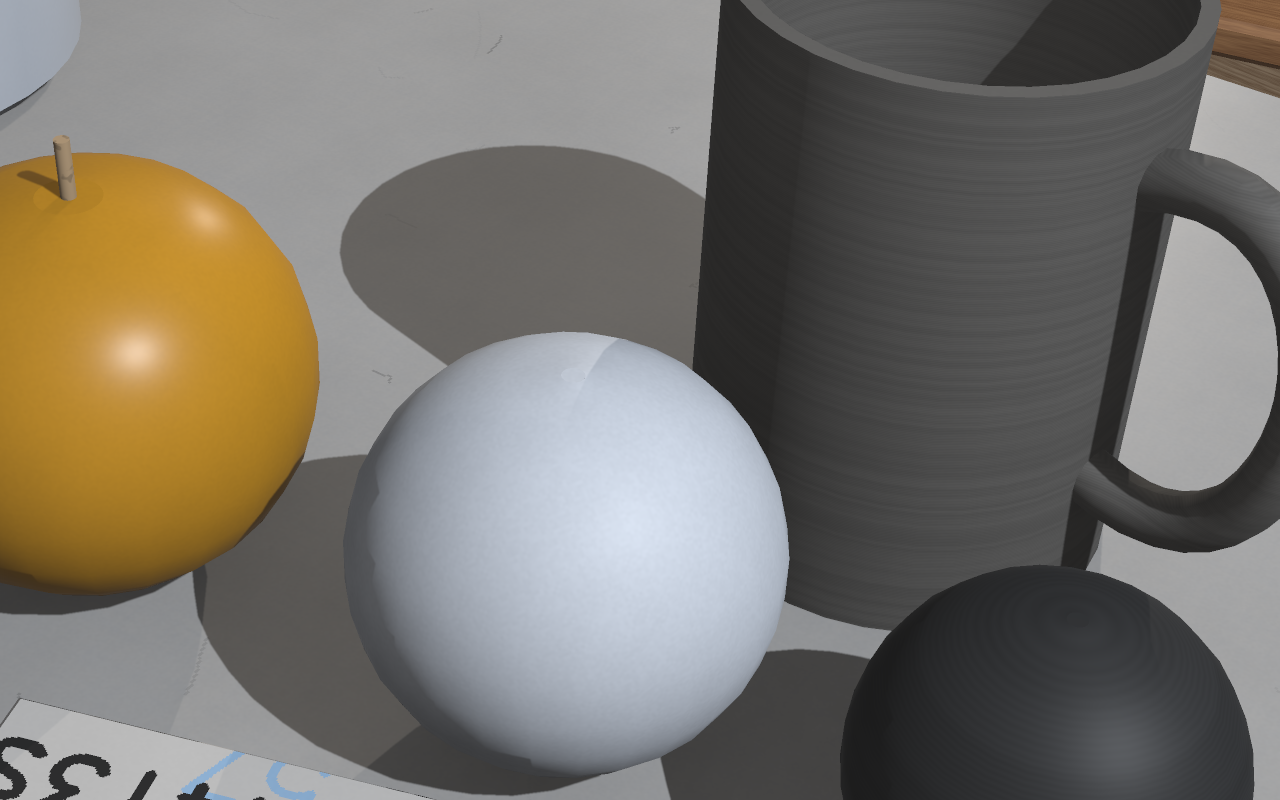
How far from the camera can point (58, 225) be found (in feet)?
1.102

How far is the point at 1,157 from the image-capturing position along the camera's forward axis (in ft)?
1.565

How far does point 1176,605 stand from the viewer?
1.249 ft

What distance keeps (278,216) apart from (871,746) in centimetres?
21.5

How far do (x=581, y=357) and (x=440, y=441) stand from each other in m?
0.024

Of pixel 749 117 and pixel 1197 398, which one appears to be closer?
pixel 749 117

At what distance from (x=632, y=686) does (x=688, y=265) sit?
16.5 cm

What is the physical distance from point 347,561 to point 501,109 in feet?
0.661

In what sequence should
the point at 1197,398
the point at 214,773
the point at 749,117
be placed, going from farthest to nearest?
the point at 1197,398, the point at 749,117, the point at 214,773

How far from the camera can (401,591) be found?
30.9 cm

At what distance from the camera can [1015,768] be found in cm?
28.3

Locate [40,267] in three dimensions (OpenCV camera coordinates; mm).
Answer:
(-89, -20, 330)

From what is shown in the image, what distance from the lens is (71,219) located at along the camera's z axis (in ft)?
1.106

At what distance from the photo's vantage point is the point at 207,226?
34.6cm

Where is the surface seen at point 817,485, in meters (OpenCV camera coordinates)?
(0.029, 0.014, 0.359)

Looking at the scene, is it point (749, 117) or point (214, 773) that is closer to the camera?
point (214, 773)

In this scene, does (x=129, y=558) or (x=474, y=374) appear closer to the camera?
(x=474, y=374)

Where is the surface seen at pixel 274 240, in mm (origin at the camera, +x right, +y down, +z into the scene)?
(-75, -33, 457)

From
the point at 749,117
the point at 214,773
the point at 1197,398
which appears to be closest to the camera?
the point at 214,773

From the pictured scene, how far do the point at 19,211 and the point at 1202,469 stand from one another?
0.216 meters

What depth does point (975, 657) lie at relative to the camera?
291 millimetres

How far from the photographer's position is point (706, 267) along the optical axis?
1.199ft

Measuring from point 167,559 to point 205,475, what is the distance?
0.017 m
